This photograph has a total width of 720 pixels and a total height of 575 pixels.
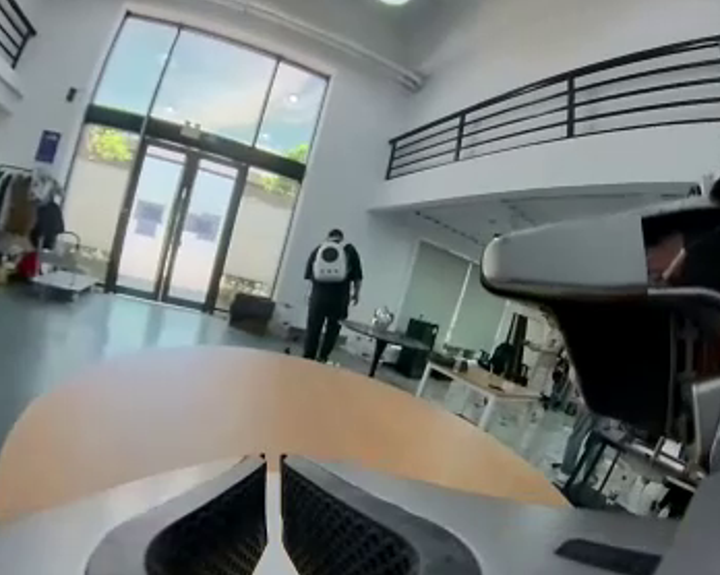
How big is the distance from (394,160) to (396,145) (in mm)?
239

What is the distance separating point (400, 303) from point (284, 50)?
422.3 cm

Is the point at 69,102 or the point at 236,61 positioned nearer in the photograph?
the point at 69,102

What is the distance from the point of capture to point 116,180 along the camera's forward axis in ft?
10.10

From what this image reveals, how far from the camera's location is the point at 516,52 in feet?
9.81

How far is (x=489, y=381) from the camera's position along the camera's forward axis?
2944 millimetres

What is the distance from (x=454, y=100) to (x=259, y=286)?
3.60 meters

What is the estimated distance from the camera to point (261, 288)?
426.1 cm

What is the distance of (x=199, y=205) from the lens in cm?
367.7

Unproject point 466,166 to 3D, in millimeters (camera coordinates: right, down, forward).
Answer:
(1154, -1266, 3280)

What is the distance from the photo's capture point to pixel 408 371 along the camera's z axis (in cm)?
489.6

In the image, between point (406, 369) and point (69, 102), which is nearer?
point (69, 102)

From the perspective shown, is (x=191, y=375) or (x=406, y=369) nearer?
(x=191, y=375)

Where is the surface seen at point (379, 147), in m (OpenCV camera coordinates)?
(0.357, -2.120, 4.673)

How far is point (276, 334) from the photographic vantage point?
4.07 m

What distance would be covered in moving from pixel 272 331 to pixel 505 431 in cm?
326.8

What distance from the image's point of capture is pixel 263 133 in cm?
395.1

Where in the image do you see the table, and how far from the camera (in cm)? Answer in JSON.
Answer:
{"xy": [236, 400], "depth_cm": 51.0}
